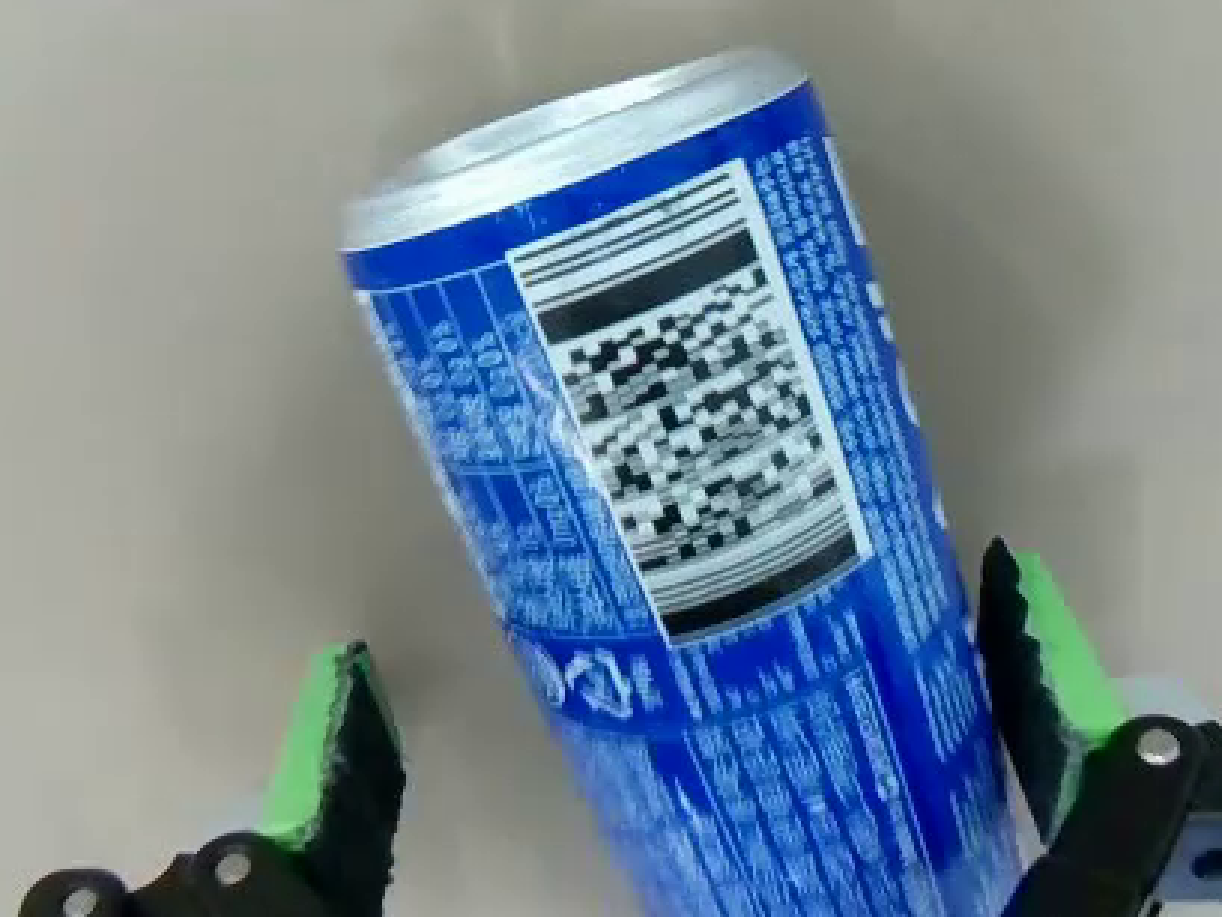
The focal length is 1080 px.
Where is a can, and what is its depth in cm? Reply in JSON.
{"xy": [619, 294], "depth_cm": 9.7}
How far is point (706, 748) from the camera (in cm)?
10.9
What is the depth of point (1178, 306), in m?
0.15
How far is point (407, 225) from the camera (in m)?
0.10
